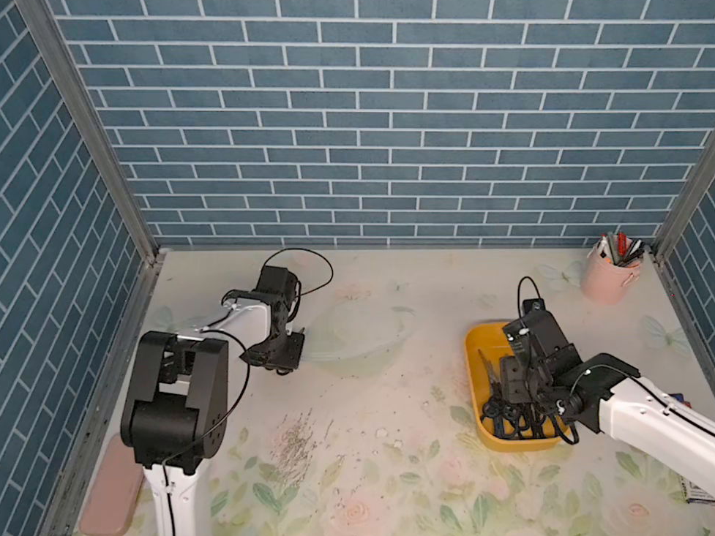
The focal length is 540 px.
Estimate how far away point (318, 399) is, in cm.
99.9
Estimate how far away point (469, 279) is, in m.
1.183
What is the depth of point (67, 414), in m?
0.962
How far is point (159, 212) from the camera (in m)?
1.202
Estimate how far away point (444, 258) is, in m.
1.226
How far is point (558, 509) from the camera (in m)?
0.869
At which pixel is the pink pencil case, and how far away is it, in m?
(102, 514), 0.868 m
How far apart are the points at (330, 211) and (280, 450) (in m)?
0.529
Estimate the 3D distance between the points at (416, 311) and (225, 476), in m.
0.483
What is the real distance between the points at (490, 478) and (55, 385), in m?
0.754
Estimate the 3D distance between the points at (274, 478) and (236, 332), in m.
0.348
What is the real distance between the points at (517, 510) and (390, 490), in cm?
20.7
